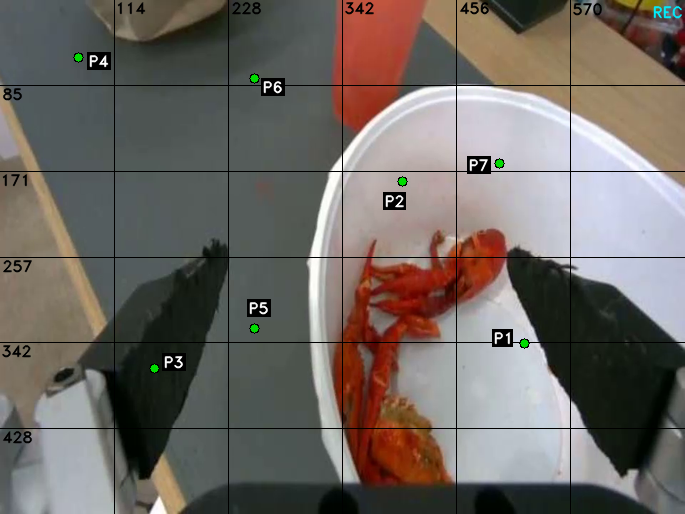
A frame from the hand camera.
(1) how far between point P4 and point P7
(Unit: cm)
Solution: Measured in 3D, the distance from point P4 to point P7 is 37.0 cm.
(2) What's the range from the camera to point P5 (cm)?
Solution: In camera coordinates, point P5 has a depth of 22.8 cm.
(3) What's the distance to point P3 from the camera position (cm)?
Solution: From where the picture was taken, point P3 is about 8.0 cm away.
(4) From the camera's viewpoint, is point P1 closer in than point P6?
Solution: Yes.
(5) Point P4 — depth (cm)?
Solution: The depth at point P4 is 31.6 cm.
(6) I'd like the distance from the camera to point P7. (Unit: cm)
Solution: Seen from the camera, point P7 lies at a depth of 23.9 cm.
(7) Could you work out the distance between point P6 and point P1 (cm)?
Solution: Point P1 lies at a distance from point P6 of about 29.1 cm.
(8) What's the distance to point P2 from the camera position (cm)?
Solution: Relative to the camera, point P2 sits at a depth of 22.6 cm.
